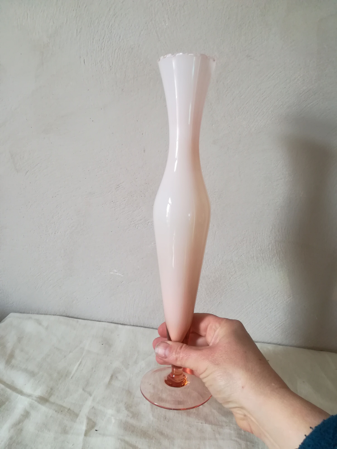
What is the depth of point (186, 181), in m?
0.294
